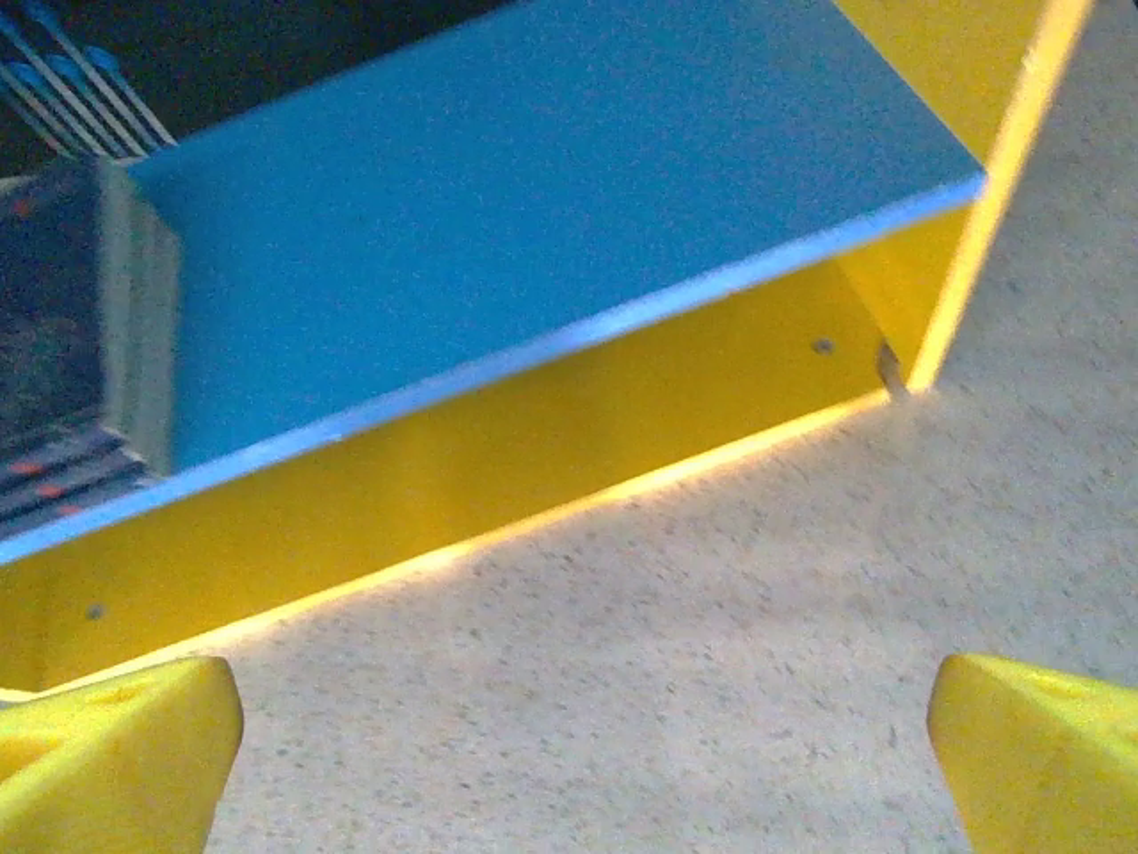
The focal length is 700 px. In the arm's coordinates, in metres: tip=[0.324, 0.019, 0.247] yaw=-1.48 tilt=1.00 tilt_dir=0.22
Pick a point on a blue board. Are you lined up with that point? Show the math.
Blue board: at (555, 177)
Where the gripper would land if lowered straight down: (698, 792)
Error right in the image ≈ -0.025 m
Error up in the image ≈ 0.204 m
Image right, in the arm's axes = (cos(yaw), sin(yaw)) = (cos(-1.48), sin(-1.48)) = (0.091, -0.996)
Image up, in the arm's axes = (-sin(yaw), cos(yaw)) = (0.996, 0.091)
Move = error right × image right + error up × image up = -0.025 × (0.091, -0.996) + 0.204 × (0.996, 0.091) = (0.201, 0.043) m
Target = tip + move = (0.324, 0.019) + (0.201, 0.043) = (0.525, 0.062) m
Distance to move = √(0.201² + 0.043²) = 0.206 m
Lined up (within 0.02 m)? 0.206 ≥ 0.02, so no
